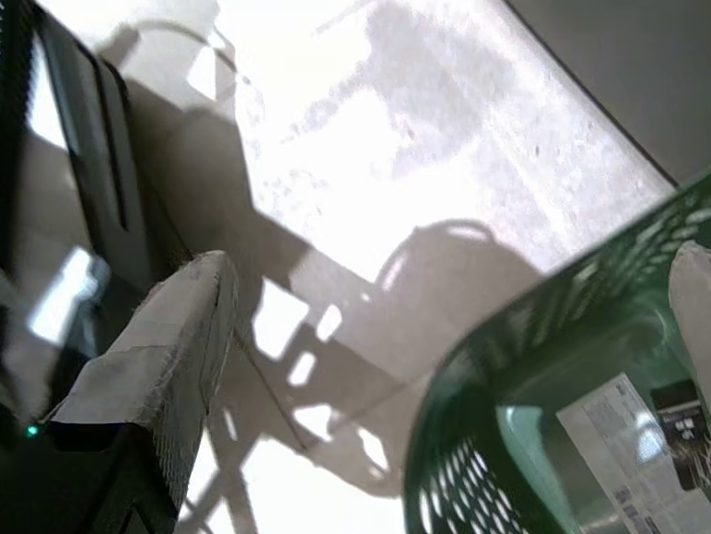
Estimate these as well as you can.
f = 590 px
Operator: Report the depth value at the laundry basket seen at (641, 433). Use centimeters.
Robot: Close to 51.1 cm.
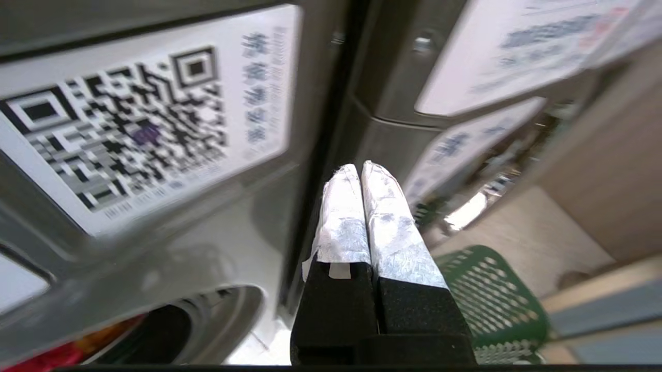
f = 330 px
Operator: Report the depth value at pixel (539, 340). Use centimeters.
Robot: Close to 68.3 cm.
